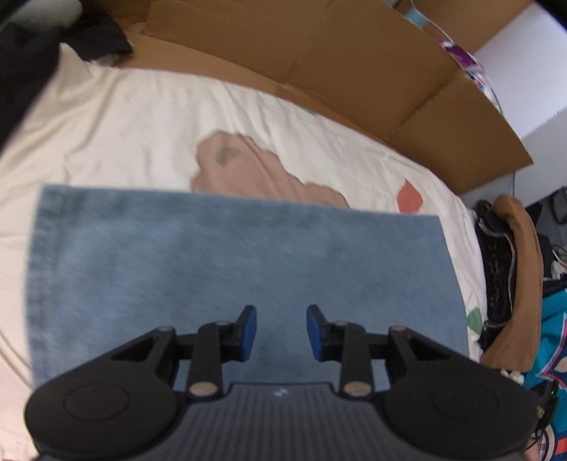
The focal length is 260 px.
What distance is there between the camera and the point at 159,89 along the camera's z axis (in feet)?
0.910

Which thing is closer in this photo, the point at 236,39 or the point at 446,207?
the point at 236,39

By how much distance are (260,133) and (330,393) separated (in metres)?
0.318

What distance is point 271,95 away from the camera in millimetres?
384

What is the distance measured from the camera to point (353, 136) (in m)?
0.407

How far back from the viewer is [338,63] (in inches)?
14.21

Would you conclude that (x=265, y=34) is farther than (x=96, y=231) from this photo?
Yes

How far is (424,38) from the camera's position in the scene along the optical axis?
0.278 metres

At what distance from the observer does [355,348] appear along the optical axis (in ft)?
0.269

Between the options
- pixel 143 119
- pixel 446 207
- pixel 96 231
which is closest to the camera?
pixel 96 231

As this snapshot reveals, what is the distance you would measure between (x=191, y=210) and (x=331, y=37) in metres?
0.344

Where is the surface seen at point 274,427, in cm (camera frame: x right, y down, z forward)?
(-0.3, 4.1, 4.7)

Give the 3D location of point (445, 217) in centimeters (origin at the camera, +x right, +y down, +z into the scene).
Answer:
(30.0, -4.2, 43.1)

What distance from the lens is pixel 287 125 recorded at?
0.347 metres

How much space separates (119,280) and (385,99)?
0.471 meters

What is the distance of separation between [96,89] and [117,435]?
37.5 centimetres

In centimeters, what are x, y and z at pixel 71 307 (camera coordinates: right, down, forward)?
(-15.5, 4.9, 13.8)

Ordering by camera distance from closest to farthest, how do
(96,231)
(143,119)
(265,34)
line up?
(96,231) < (143,119) < (265,34)

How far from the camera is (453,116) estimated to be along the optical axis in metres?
0.375

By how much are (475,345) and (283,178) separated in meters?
0.427

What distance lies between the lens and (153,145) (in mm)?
249

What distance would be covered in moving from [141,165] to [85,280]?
0.447 feet
